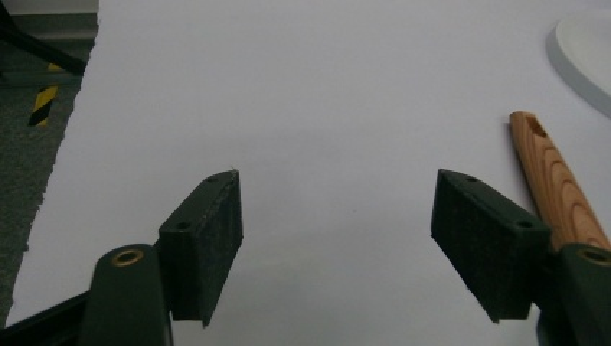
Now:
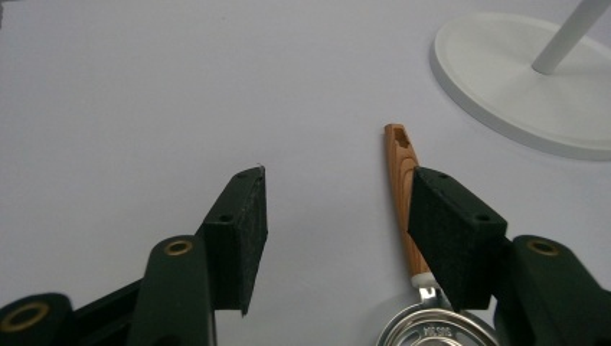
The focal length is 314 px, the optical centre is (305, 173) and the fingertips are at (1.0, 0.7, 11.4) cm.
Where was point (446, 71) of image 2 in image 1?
[572, 61]
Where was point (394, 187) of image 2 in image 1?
[536, 179]
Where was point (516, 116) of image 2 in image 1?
out of view
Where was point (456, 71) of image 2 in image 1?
[581, 61]
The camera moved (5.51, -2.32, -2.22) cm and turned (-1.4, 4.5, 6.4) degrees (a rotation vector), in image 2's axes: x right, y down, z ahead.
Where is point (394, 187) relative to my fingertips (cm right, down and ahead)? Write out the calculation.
Match in image 1: (536, 179)
Lens distortion: small
With the camera's turn undone = (536, 179) rotated by (1.4, -4.5, -6.4) degrees = (499, 148)
Parallax in x = 499 - 394 = 105 px
Pixels from centre = 499 - 305 = 194 px
Depth = (focal length × move right - pixels from centre × move ahead) / parallax = (314 × 5.51 - 194 × (-2.22)) / 105 = (1730.14 - (-430.68)) / 105 = 2160.82 / 105 = 20.6 cm
Right of the camera = (x - centre x) × depth / focal length = (394 - 305) × 20.6 / 314 = 5.8 cm
Down from the camera = (y - centre y) × depth / focal length = (187 - 173) × 20.6 / 314 = 0.9 cm
Offset = (right, down, depth) - fingertips = (5.8, 0.9, 20.6) - (1.0, 0.7, 11.4) = (4.8, 0.2, 9.2) cm
Between the fingers? no
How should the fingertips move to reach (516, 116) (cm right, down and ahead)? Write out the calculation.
Match in image 1: out of view, so can't triangulate
Estimated depth ≈ 25.5 cm
Right of the camera ≈ 17.3 cm
Down from the camera ≈ -4.7 cm
Offset = (right, down, depth) - fingertips = (17.3, -4.7, 25.5) - (1.0, 0.7, 11.4) = (16.3, -5.4, 14.1) cm
Between the fingers? no
